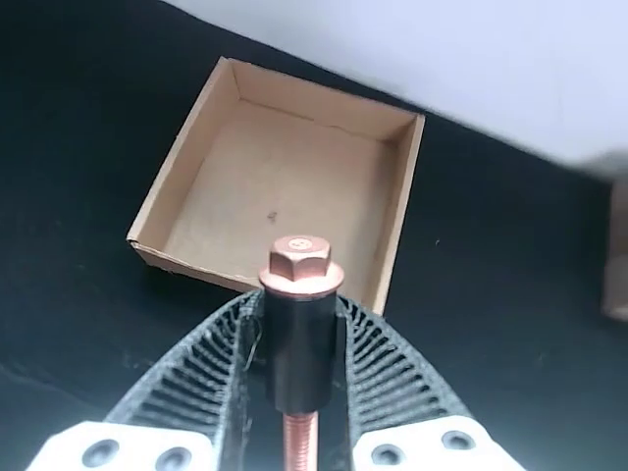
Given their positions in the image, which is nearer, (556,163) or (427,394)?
(427,394)

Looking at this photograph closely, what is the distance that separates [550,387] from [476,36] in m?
0.247

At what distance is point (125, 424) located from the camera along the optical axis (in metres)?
0.078

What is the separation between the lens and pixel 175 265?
0.297 m

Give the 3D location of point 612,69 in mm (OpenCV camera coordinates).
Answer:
(196, -105, 288)

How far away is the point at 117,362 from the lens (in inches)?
11.54

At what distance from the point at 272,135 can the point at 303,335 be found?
0.285 m

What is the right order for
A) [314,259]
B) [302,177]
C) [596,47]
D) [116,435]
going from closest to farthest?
[116,435], [314,259], [596,47], [302,177]

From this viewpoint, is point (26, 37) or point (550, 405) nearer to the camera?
point (550, 405)

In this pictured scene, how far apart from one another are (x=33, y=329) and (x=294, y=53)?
1.002 feet

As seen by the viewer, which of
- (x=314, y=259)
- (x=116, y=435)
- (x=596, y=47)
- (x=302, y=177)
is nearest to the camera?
(x=116, y=435)

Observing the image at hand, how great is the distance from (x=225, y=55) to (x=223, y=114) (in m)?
0.081

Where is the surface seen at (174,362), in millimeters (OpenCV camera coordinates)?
(-29, 28, 95)

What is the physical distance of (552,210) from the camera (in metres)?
0.363

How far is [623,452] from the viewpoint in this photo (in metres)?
0.286

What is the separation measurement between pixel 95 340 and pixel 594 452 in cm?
33.5

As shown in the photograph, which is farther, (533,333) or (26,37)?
(26,37)

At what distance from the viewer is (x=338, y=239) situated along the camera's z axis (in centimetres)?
33.9

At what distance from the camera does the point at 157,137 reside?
0.371m

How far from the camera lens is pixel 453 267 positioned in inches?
13.26

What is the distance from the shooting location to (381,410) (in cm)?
8.6

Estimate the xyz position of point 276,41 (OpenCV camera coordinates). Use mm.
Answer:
(-32, -172, 407)

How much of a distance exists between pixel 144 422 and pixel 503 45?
324mm
